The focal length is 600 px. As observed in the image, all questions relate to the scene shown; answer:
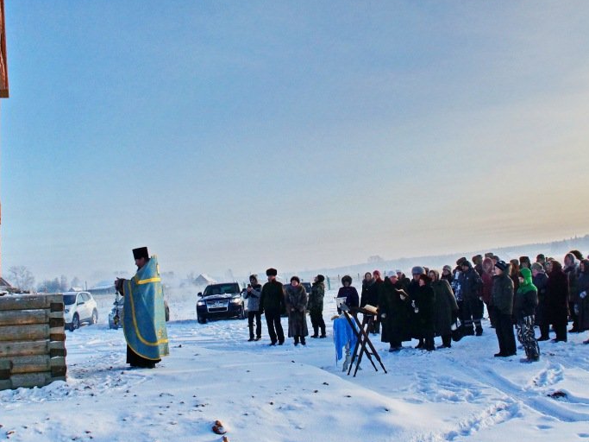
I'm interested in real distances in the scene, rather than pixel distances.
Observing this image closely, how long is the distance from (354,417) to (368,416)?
6.8 inches

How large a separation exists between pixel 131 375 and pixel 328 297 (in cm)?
2987

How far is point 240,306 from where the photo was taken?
23904 mm

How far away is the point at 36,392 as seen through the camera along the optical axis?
7597mm

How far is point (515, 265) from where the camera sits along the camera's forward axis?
13.2 m

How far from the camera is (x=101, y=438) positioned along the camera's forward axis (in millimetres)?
5928

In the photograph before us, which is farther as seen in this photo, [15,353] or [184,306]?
[184,306]

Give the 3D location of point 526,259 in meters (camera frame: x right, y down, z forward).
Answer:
(4.90, 0.81, 12.79)

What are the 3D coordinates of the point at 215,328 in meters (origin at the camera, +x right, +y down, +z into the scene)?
(-2.59, 3.51, 19.76)

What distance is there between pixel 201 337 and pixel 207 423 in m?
10.2

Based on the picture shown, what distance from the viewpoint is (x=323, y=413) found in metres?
6.92

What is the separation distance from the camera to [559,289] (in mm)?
12072

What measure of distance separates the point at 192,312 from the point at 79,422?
90.8 ft

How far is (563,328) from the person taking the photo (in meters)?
12.1

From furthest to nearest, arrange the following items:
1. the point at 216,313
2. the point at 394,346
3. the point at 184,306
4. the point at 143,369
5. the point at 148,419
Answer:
the point at 184,306, the point at 216,313, the point at 394,346, the point at 143,369, the point at 148,419

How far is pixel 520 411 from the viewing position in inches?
287

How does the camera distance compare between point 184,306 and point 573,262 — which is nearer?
point 573,262

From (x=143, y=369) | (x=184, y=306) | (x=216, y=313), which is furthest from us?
(x=184, y=306)

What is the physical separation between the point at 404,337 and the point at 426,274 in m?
1.37

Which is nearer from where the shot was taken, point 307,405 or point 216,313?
point 307,405

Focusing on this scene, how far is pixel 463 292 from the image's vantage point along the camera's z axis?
548 inches

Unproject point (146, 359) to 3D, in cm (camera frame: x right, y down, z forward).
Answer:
(-227, 211, 925)

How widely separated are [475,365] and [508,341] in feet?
3.45
